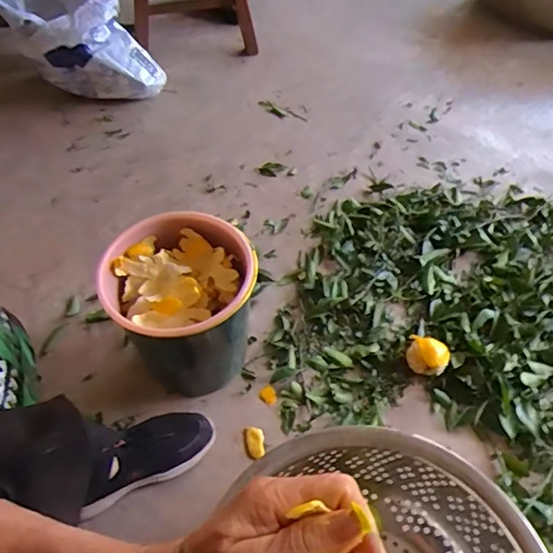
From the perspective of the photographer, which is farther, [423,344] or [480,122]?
[480,122]

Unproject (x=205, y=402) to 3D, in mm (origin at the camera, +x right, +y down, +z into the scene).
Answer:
(-118, 211, 843)

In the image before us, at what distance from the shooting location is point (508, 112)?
1339 millimetres

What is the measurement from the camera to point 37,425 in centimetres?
38.7

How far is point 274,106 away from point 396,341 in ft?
2.41

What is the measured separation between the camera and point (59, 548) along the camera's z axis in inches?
10.65

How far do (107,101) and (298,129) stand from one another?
0.50 metres

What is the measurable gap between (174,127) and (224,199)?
0.28 meters

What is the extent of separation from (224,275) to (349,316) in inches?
11.27

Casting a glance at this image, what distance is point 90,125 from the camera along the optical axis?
4.188 feet

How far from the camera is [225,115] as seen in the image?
131.9 cm

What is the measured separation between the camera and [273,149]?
1.20m

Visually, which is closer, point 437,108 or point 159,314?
point 159,314

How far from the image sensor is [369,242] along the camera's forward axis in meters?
1.03

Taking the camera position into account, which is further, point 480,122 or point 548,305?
point 480,122

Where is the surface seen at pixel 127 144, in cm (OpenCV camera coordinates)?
(-36.3, -32.1, 122.8)

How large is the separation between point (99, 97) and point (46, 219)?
1.402ft

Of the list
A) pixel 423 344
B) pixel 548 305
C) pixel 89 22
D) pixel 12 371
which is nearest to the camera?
pixel 12 371

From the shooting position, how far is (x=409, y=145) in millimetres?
1261

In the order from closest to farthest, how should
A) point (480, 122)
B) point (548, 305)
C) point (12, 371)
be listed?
1. point (12, 371)
2. point (548, 305)
3. point (480, 122)

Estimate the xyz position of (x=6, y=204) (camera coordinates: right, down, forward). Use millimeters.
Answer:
(-588, -158, 1102)

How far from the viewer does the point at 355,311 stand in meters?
0.94

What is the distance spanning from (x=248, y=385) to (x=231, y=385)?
29 millimetres
